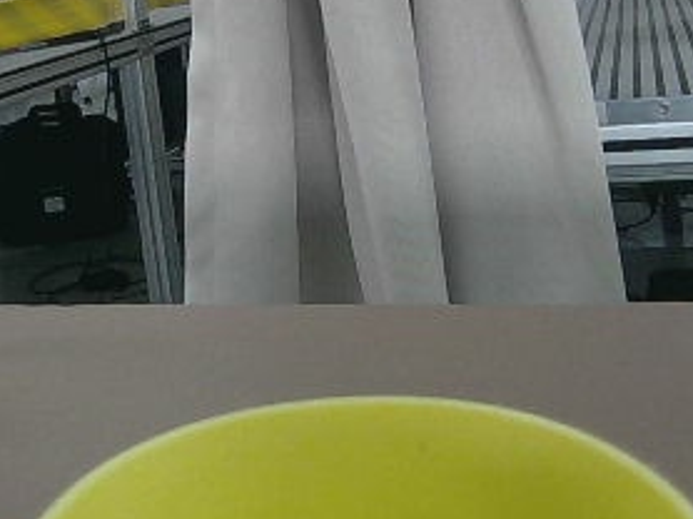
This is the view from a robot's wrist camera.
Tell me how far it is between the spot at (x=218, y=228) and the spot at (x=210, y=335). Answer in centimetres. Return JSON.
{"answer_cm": 54.9}
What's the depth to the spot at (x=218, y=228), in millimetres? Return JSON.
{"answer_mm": 989}
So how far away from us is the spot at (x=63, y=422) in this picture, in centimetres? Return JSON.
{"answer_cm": 38.5}
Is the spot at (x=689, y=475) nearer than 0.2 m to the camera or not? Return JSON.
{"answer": false}
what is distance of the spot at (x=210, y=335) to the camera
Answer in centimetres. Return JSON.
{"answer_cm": 44.5}
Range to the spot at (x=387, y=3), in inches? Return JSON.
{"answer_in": 35.8}
